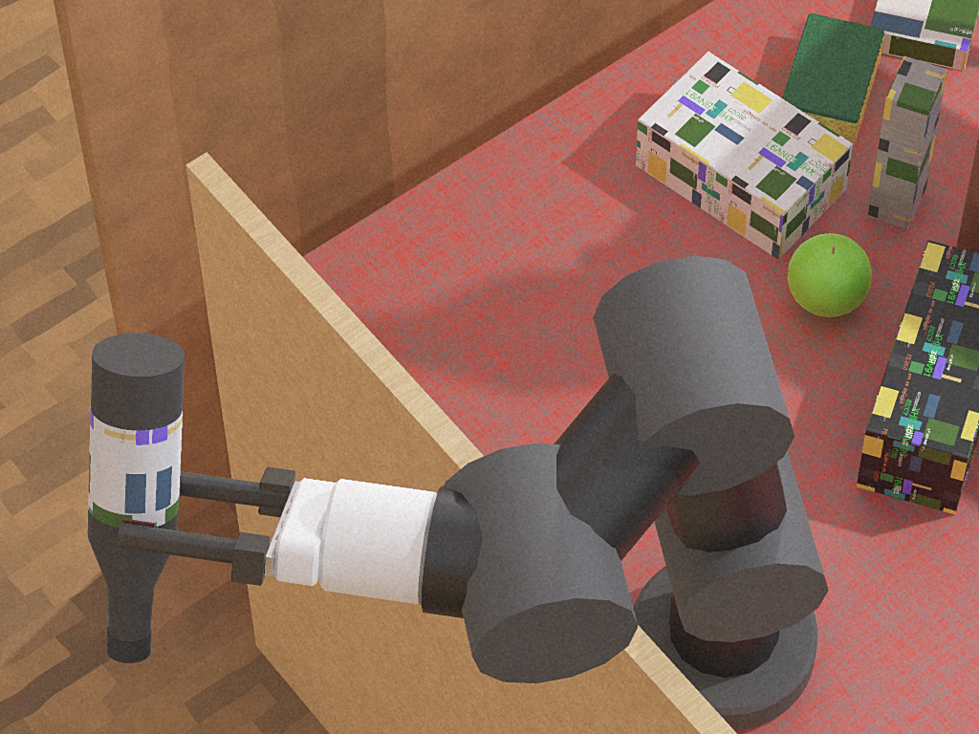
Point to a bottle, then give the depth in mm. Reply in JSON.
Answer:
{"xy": [133, 474], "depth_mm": 2093}

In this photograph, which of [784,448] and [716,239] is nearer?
[784,448]

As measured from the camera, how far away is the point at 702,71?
271.5 cm

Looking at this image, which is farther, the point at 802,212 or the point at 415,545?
the point at 802,212

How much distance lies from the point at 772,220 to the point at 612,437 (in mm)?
601

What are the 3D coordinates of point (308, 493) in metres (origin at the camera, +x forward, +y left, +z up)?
(2.140, 0.121, -0.085)

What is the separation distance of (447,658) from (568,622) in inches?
23.33

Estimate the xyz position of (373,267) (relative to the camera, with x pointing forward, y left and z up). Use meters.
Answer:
(2.688, 0.097, 0.084)

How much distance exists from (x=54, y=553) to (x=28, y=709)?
0.18 m

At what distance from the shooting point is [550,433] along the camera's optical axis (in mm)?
2597

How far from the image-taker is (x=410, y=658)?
273.9 cm

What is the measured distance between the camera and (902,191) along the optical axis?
2665mm

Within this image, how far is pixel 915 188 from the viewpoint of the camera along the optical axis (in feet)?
8.71

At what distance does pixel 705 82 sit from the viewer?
2.71m

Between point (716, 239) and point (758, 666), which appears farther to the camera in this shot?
point (716, 239)

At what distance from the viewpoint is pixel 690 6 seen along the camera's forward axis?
10.465ft

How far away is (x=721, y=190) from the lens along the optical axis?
105.33 inches

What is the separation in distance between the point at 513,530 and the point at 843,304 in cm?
63.2

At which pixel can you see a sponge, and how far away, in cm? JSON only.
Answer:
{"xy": [835, 73], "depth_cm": 274.7}
